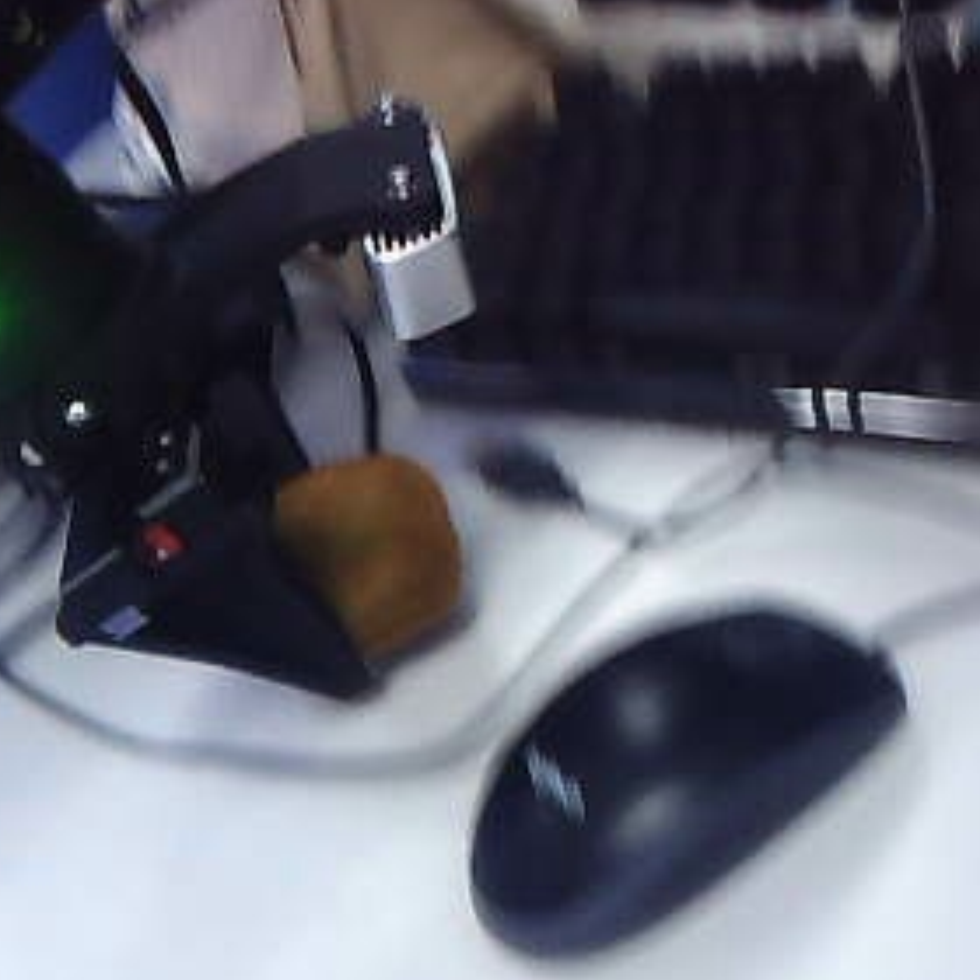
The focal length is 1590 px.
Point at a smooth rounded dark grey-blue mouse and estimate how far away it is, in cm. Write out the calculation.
Location: (691, 778)
Endpoints: (477, 911), (841, 631)
Apparent span = √((841 - 477)² + (911 - 631)²) = 459 px
True span ≈ 10.5 cm
Distance = focal length × true span / apparent span = 1590 × 10.5 / 459 = 36.4 cm
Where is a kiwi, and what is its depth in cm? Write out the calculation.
Location: (369, 544)
Endpoints: (329, 465), (444, 632)
Apparent span = √((444 - 329)² + (632 - 465)²) = 203 px
True span ≈ 5.7 cm
Distance = focal length × true span / apparent span = 1590 × 5.7 / 203 = 44.6 cm
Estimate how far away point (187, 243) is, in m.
0.356
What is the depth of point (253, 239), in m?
0.349
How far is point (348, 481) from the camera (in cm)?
41.9
